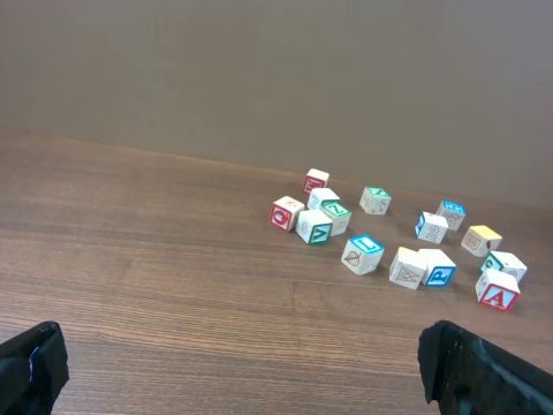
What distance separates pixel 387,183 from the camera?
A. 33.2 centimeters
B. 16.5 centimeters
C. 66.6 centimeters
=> C
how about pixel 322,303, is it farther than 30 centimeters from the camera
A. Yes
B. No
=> A
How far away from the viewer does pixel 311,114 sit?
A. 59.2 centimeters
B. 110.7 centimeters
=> A
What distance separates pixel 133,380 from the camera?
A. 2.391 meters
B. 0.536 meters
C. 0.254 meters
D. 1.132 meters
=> C
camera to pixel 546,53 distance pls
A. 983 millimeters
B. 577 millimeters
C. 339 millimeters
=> B
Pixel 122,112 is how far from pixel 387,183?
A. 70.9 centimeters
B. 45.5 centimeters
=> B
